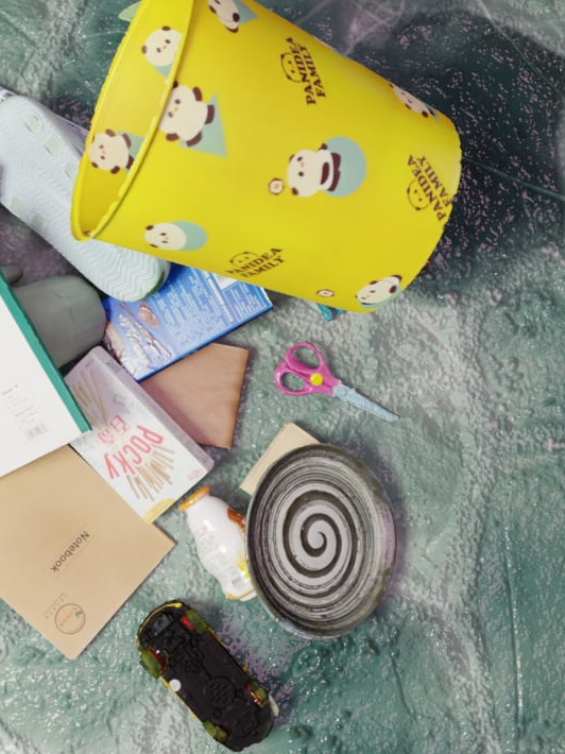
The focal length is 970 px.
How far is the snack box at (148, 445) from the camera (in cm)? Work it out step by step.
Opposite edges: (67, 373), (185, 494)
Physical size across the line of sight ≈ 15.9 cm
Apparent size = √((185 - 67)² + (494 - 373)²) = 169 px
Depth = focal length · physical size / apparent size = 970 · 15.9 / 169 = 91.3 cm
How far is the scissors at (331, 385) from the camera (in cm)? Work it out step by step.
Opposite edges: (274, 383), (398, 416)
Physical size across the line of sight ≈ 12.7 cm
Apparent size = √((398 - 274)² + (416 - 383)²) = 128 px
Depth = focal length · physical size / apparent size = 970 · 12.7 / 128 = 96.2 cm
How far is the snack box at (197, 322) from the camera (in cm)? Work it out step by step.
Opposite edges: (120, 363), (259, 287)
Physical size across the line of sight ≈ 15.0 cm
Apparent size = √((259 - 120)² + (363 - 287)²) = 158 px
Depth = focal length · physical size / apparent size = 970 · 15.0 / 158 = 92.1 cm
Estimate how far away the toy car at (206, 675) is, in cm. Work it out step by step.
Opposite edges: (149, 615), (260, 741)
Physical size across the line of sight ≈ 15.8 cm
Apparent size = √((260 - 149)² + (741 - 615)²) = 168 px
Depth = focal length · physical size / apparent size = 970 · 15.8 / 168 = 91.2 cm
